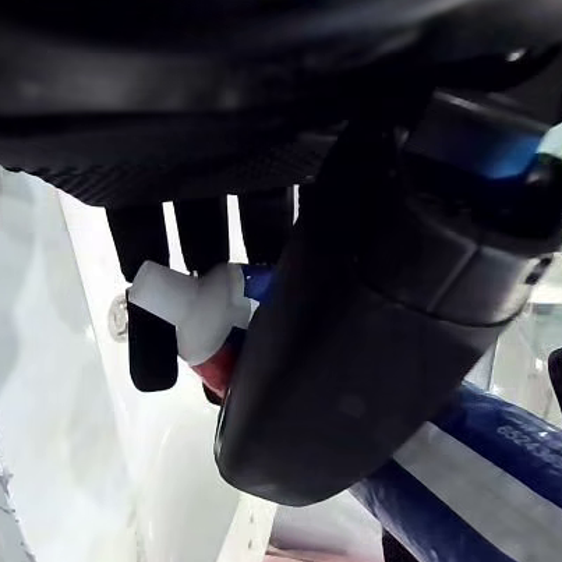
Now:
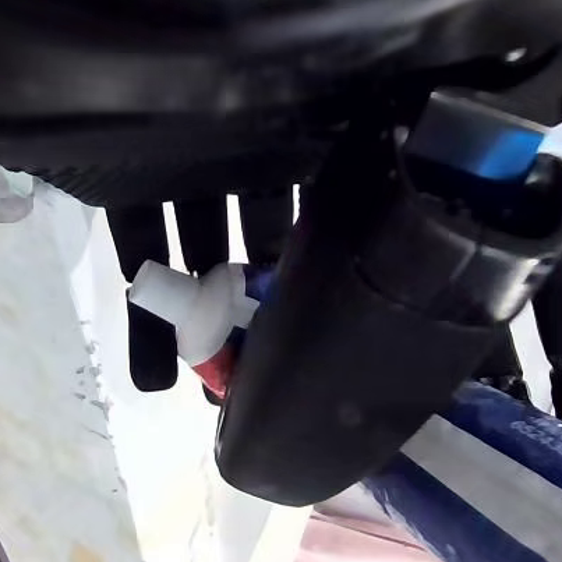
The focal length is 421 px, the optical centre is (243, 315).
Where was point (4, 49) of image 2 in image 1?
on the gripper
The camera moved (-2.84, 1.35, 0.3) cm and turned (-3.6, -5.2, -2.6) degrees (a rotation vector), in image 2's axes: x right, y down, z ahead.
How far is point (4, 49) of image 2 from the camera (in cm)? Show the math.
Same point in image 1: it moves with the camera, so can't triangulate
Depth ~ 4.6 cm
